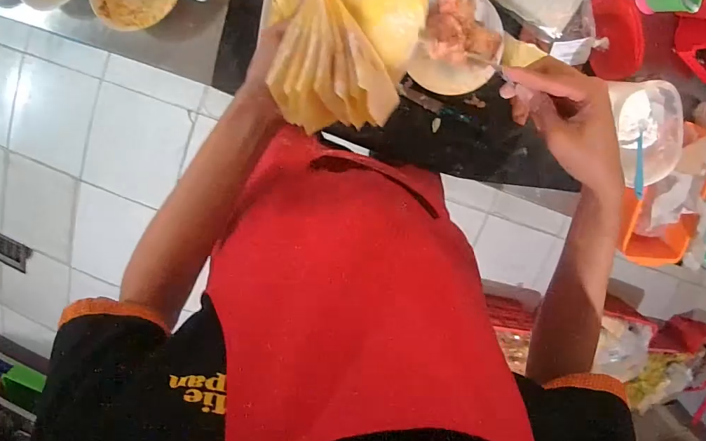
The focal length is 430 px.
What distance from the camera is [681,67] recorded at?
715mm

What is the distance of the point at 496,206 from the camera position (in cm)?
161.1

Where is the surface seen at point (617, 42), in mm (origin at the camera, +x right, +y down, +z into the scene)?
(503, -327, 658)

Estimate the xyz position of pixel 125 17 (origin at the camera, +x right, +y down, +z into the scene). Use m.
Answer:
(-0.349, -0.291, 0.532)

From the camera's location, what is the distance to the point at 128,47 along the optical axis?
1.957ft

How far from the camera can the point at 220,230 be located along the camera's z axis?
0.394m

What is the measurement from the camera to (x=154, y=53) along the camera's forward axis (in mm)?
602

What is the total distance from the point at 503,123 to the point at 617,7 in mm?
342

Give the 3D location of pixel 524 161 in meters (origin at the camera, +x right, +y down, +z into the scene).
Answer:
(0.315, -0.103, 0.744)

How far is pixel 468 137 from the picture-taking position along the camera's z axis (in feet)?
2.301

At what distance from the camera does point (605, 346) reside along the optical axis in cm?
170.4

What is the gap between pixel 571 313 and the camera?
425mm

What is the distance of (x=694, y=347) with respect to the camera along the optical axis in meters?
2.120

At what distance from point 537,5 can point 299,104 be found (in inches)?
18.94

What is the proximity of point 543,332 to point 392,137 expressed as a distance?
15.17 inches
